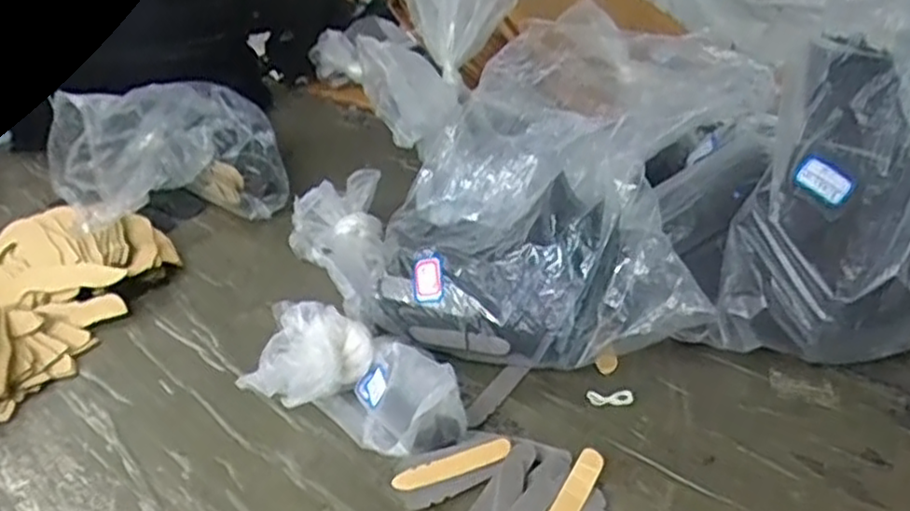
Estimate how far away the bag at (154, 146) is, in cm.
78.1
